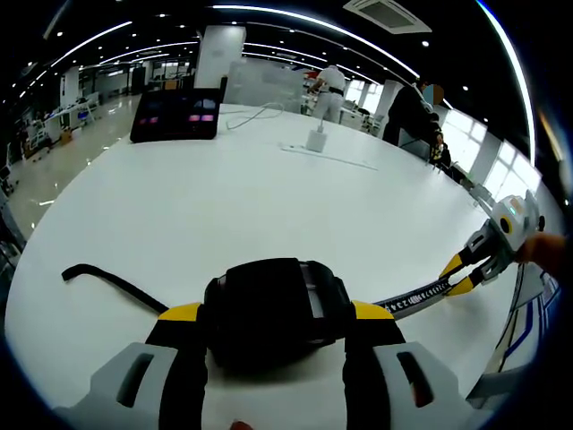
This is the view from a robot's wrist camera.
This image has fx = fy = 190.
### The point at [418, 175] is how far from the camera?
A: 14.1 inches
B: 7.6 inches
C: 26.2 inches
C

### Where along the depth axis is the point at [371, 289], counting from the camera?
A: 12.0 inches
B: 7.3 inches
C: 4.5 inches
B

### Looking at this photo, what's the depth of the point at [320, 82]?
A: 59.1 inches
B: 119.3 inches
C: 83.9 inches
C

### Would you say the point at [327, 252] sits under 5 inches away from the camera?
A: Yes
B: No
B

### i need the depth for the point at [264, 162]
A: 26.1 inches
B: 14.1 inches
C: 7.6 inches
B

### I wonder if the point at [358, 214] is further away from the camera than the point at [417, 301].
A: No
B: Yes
B

